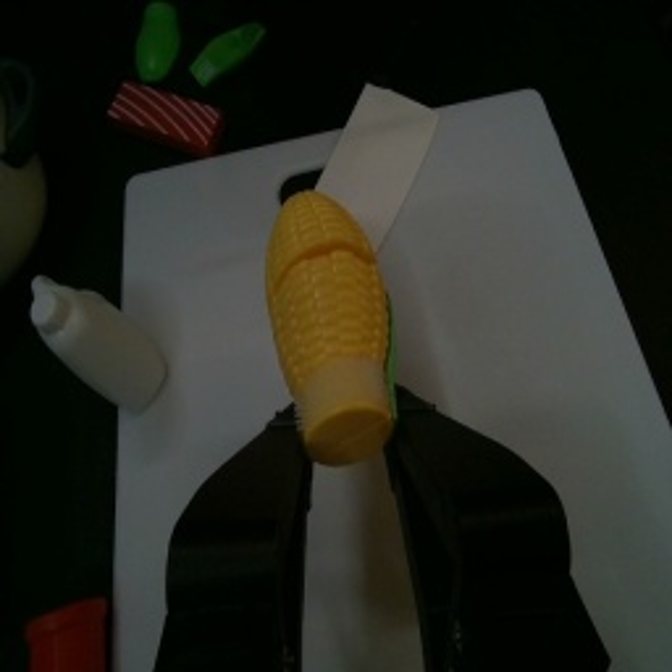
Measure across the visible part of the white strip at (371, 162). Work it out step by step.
True span ~ 5.1 cm
Edges: (336, 145), (411, 183)
Span in the image = sqrt((411 - 336)**2 + (183 - 145)**2) = 84 px
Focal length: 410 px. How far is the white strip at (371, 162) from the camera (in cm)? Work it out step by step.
Depth = focal length * true span / span in the image = 410 * 5.1 / 84 = 24.9 cm
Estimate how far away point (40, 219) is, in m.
0.253
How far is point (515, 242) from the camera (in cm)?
23.2
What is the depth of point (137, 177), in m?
0.265
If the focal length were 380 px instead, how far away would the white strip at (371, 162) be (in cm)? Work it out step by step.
Depth = focal length * true span / span in the image = 380 * 5.1 / 84 = 23.1 cm
